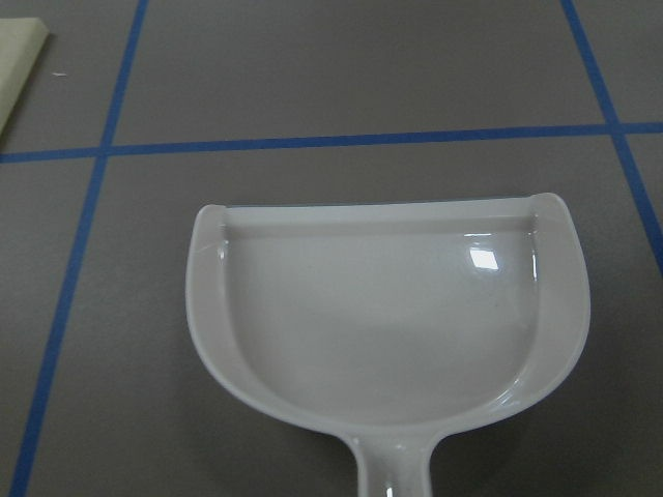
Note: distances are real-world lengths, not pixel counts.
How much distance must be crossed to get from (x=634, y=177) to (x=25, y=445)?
1.430ft

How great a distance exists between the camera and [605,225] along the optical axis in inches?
12.80

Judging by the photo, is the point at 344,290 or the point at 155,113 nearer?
the point at 344,290

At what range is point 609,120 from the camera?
36.5cm

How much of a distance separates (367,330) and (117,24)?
0.38 metres

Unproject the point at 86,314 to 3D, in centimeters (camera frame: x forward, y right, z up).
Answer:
(32.2, -16.4, -4.3)

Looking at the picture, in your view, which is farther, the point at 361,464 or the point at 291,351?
the point at 291,351

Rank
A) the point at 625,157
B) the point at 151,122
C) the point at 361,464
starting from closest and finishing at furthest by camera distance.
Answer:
the point at 361,464
the point at 625,157
the point at 151,122

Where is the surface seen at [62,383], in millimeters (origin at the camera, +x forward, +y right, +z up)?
(301, -169, -84)

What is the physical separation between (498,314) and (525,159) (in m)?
0.13

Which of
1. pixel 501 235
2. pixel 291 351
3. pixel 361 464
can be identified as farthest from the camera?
pixel 501 235

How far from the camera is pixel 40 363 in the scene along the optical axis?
12.14 inches

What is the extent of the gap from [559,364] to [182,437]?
21.8 cm

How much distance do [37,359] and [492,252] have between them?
0.998 feet

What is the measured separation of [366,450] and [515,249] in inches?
6.54

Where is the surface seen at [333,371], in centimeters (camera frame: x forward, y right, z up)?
(29.0, 0.1, -7.3)

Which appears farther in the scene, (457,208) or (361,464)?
(457,208)

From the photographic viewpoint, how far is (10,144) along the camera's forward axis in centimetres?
39.7

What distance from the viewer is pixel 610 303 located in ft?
0.98

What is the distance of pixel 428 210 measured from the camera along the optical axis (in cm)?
33.4

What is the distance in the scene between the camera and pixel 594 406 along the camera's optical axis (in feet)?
0.90

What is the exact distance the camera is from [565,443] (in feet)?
0.87

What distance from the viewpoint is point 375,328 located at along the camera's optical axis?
0.985 feet
